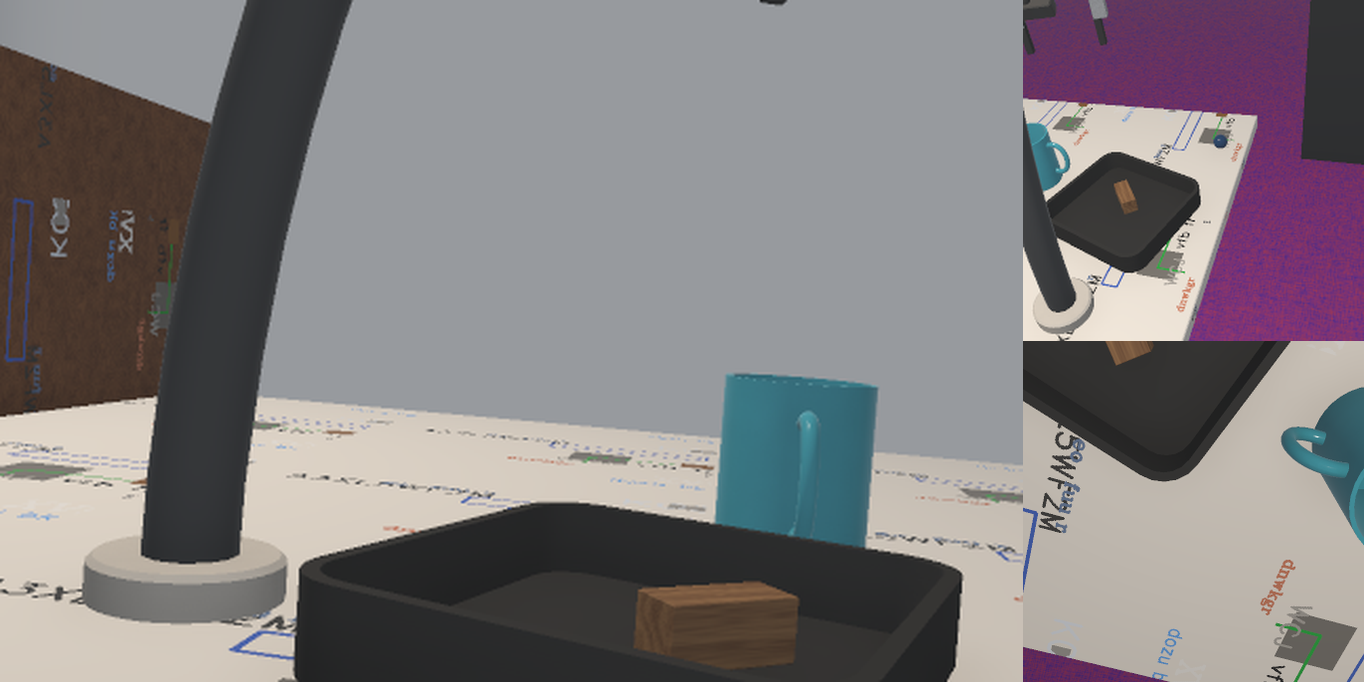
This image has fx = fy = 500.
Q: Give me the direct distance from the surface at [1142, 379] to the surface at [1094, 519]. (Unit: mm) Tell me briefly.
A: That's roughly 130mm.
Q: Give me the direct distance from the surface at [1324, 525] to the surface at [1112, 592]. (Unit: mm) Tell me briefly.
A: That's roughly 203mm.
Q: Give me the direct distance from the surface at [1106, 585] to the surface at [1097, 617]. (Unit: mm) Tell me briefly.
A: That's roughly 39mm.
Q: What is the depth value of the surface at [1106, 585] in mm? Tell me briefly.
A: That's 466mm.
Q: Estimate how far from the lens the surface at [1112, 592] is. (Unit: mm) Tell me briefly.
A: It's 469mm away.
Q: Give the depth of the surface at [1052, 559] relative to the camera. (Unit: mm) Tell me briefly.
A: It's about 453mm away.
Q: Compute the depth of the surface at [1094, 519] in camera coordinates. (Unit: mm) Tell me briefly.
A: That's 434mm.
